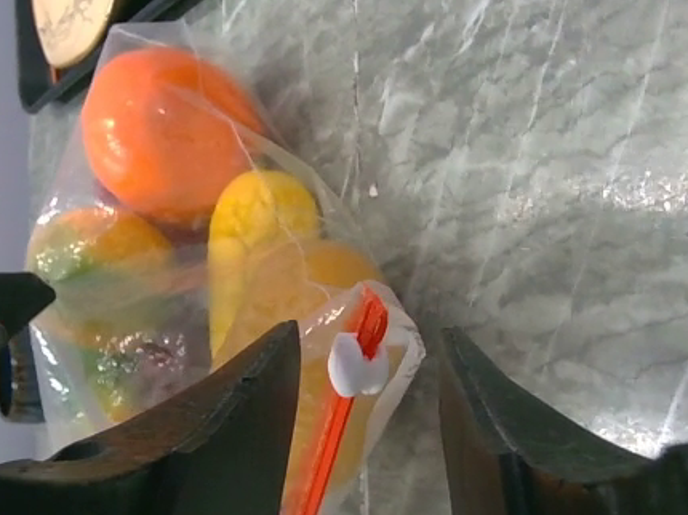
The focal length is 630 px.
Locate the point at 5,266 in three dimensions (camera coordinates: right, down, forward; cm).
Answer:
(-34.8, 0.9, 66.9)

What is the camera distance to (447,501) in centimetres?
23.1

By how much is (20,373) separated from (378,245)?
327 mm

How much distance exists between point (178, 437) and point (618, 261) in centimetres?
14.2

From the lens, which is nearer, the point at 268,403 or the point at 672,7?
the point at 268,403

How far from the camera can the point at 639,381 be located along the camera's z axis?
0.174m

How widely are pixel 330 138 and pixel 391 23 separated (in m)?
0.057

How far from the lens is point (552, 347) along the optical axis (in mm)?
196

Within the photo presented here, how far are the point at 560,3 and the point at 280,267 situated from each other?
12.6 centimetres

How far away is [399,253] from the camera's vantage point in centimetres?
25.0

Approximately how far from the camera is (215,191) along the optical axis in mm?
279

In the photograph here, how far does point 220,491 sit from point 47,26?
1.766 ft

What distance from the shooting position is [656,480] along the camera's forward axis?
0.034m

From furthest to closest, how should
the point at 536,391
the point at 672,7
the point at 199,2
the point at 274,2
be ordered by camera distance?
the point at 199,2, the point at 274,2, the point at 536,391, the point at 672,7

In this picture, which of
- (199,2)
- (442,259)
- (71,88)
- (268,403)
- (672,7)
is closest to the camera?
(268,403)

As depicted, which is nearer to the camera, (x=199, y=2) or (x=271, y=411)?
(x=271, y=411)

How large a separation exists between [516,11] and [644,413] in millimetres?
134

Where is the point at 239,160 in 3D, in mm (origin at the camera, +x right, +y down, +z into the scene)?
(-45, -42, 279)

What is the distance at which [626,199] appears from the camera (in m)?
0.177

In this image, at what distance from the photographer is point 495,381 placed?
0.105 metres

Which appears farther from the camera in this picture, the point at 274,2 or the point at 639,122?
the point at 274,2

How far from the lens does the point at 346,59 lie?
274 mm

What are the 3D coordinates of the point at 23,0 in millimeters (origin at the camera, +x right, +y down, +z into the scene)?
(-286, -230, 582)
